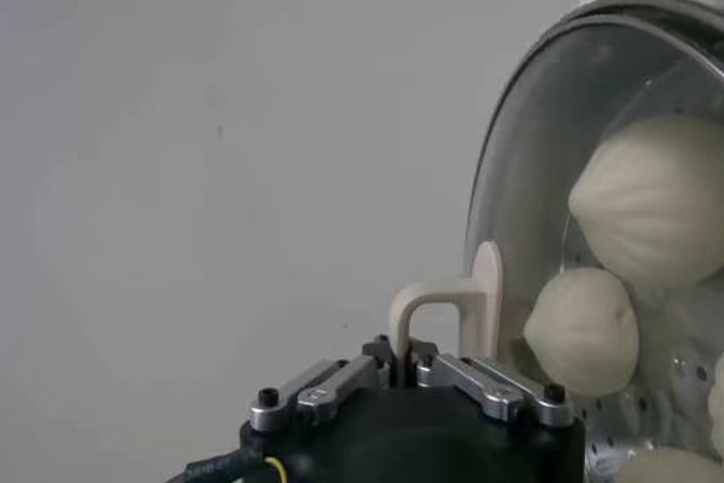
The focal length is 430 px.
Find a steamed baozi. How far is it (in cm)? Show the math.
Pixel: (661, 197)
Endpoints: (626, 126), (706, 276)
Size in pixels = √((706 - 626)² + (276 - 126)²) = 170 px
True size ≈ 7.4 cm
Depth = focal length · true size / size in pixels = 430 · 7.4 / 170 = 18.7 cm
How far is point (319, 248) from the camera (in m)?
0.500
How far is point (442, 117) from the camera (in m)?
0.480
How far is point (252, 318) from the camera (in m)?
0.509
